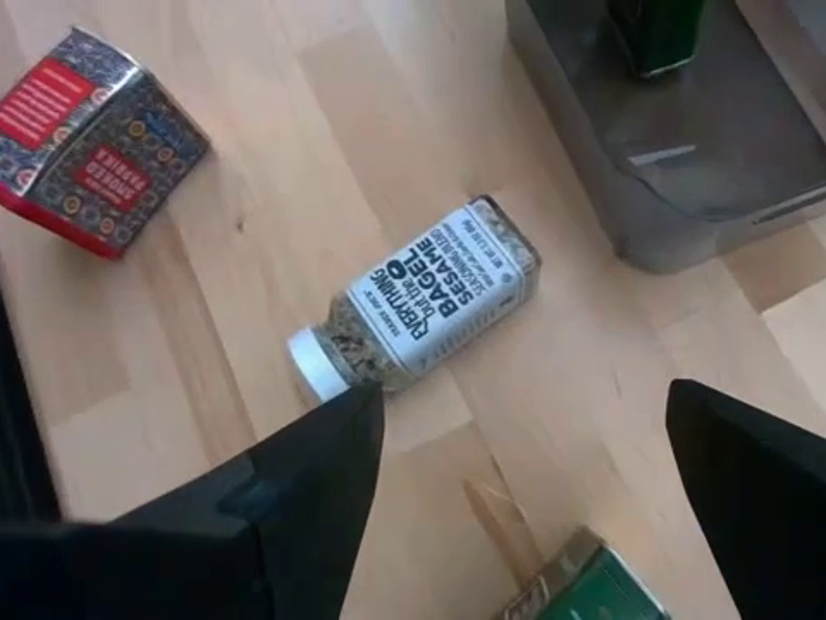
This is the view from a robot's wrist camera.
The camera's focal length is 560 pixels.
Q1. Advance the TCP 0.4m along its approach direction: would it remain short of the red paprika box located at (x=74, y=112)? Reply YES or NO.
A1. NO

Q2. The gripper should point straight at the red paprika box located at (x=74, y=112). How far must it move in each in-plane direction? Reply in plain English.
A2. I'd say 0.180m left and 0.053m up.

